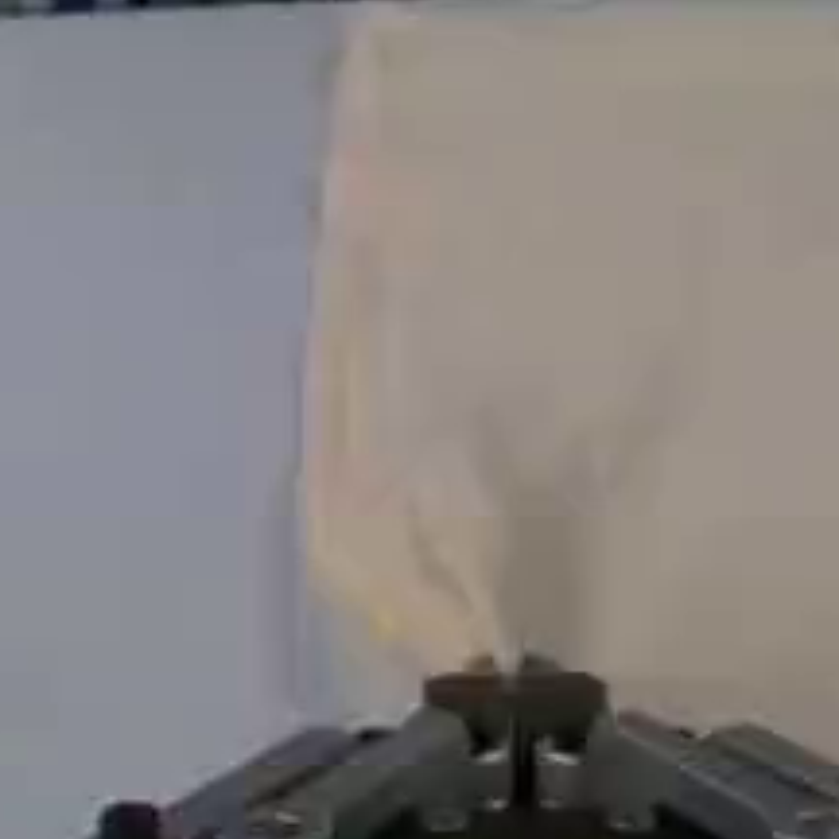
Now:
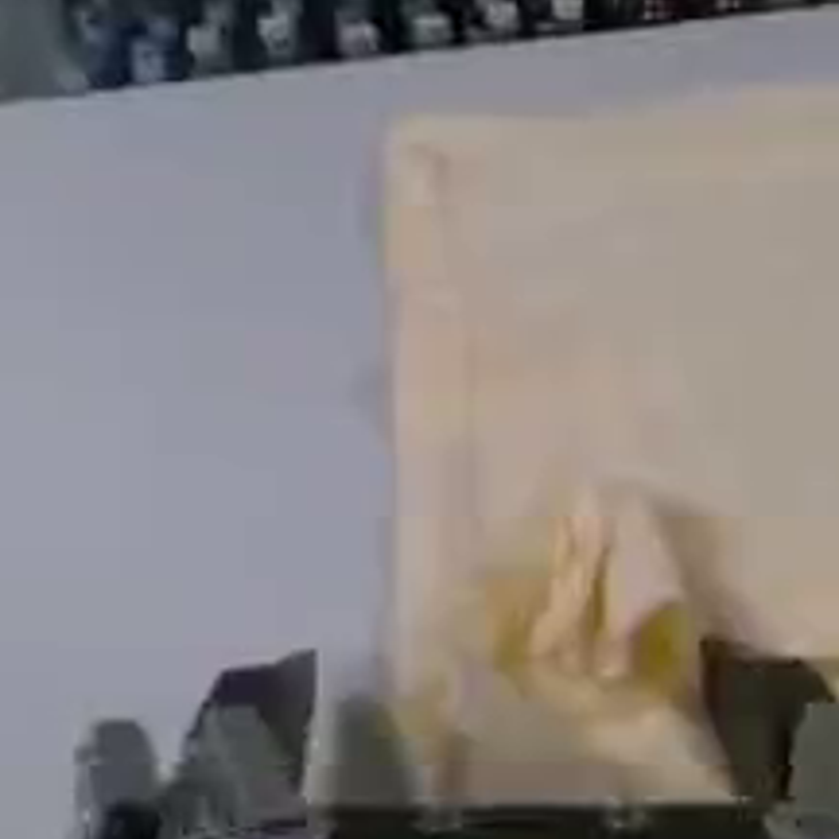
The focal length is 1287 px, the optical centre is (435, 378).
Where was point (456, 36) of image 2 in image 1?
out of view
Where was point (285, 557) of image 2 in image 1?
[192, 402]
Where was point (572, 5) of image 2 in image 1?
out of view
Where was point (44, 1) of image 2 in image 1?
out of view
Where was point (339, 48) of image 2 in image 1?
out of view
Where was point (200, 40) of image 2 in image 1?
out of view
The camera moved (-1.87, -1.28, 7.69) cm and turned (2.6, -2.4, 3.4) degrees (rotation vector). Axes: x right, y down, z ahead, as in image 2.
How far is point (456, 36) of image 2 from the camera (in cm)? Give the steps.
Match in image 1: out of view, so can't triangulate
Depth ≈ 133.6 cm
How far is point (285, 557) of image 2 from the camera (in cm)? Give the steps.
Match in image 1: (192, 402)
Lens distortion: small
With the camera's turn undone = (192, 402) rotated by (-2.6, 2.4, -3.4) degrees = (251, 473)
Shift in y = 473 − 557 = -84 px
Pixels from centre = 473 − 378 = 95 px
Depth = (focal length × move down − pixels from centre × move ahead) / shift = (1287 × (-1.28) − 95 × 7.69) / (-84) = (-1647.36 − 730.55) / (-84) = -2377.91 / (-84) = 28.3 cm
